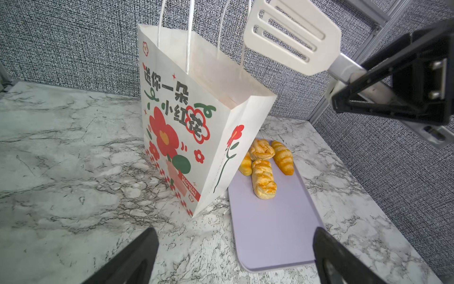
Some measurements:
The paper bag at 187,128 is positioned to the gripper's left.
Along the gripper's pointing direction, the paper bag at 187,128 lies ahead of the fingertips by 16 centimeters.
